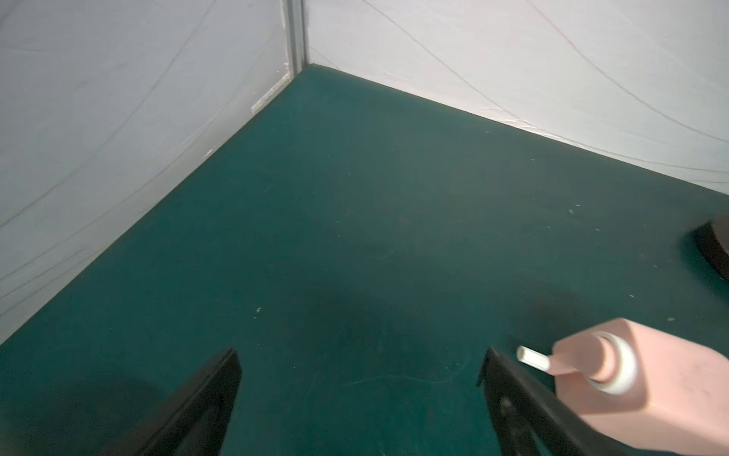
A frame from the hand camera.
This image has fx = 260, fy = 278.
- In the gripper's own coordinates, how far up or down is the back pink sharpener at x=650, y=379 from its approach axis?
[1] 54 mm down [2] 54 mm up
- 1
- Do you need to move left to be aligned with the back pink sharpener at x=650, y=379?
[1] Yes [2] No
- 2
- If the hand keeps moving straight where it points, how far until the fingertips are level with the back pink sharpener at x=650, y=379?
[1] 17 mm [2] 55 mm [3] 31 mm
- 3
